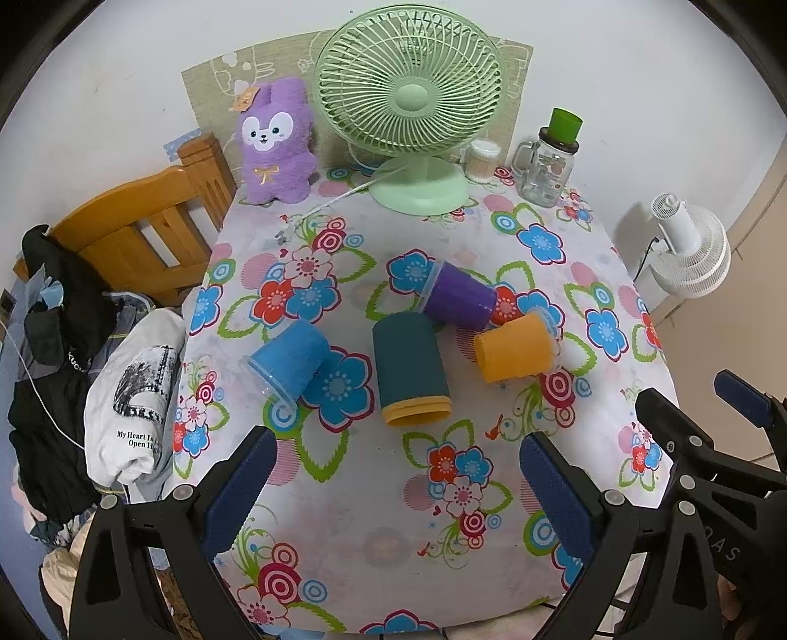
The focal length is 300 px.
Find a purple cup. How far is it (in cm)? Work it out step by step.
Pixel: (458, 298)
Edge pixels: (431, 287), (493, 313)
Size in pixels = √((493 − 431)² + (313 − 287)²) = 67 px
Physical size ≈ 7.3 cm
Depth = focal length × physical size / size in pixels = 300 × 7.3 / 67 = 32.7 cm
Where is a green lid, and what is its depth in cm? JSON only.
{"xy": [565, 126], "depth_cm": 32.9}
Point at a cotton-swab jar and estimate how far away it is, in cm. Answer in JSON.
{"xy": [482, 160], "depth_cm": 45.1}
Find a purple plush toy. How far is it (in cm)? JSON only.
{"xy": [278, 143], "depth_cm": 37.0}
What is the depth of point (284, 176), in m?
0.413
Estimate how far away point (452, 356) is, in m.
0.344
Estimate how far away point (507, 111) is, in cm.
41.8
